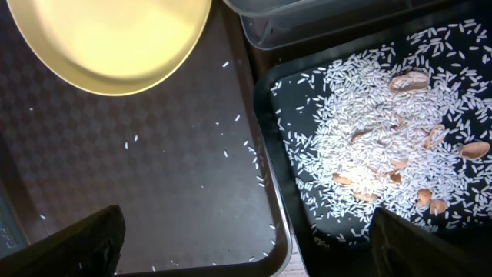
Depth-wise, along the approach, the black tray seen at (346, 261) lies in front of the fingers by 9 centimetres.
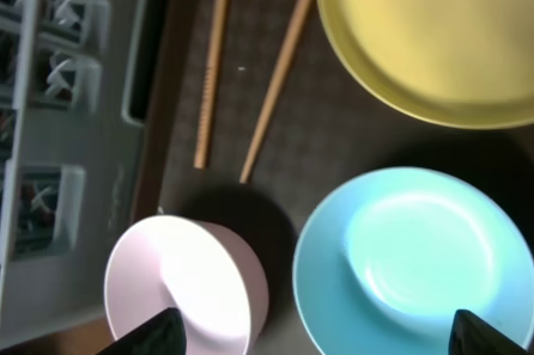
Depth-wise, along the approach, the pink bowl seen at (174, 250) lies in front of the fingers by 19 centimetres.
